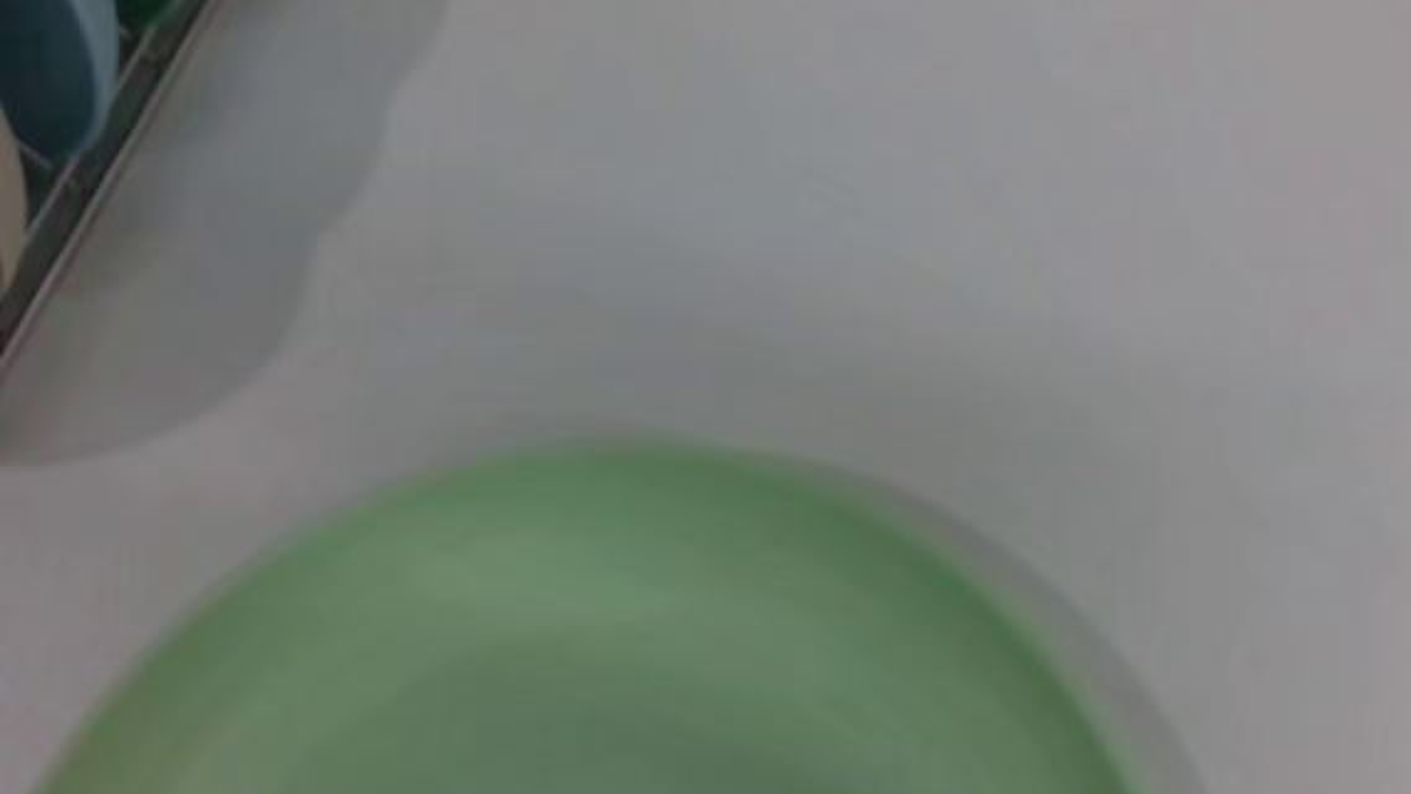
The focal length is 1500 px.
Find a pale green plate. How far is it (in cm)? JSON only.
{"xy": [608, 735], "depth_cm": 26.4}
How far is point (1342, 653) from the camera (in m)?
0.245
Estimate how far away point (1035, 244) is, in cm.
29.0
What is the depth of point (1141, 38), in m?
0.305
